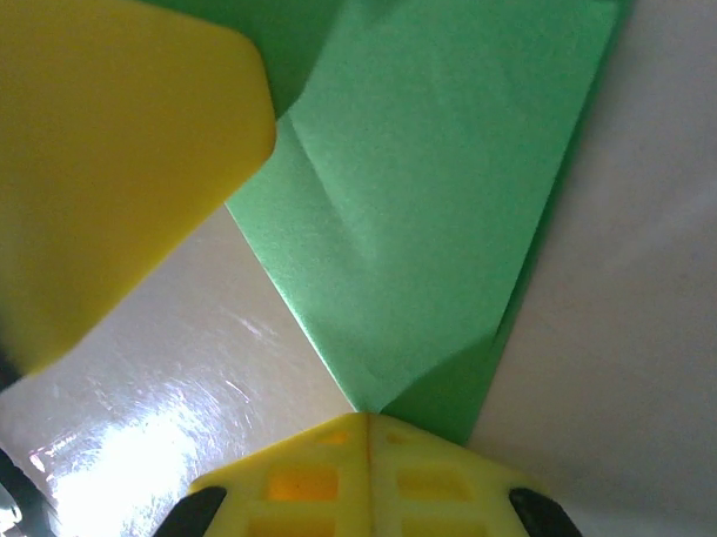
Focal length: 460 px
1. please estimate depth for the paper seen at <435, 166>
6.7 centimetres
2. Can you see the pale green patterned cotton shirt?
no
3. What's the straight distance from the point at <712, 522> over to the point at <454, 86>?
7.0 centimetres
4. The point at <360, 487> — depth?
6.4 centimetres
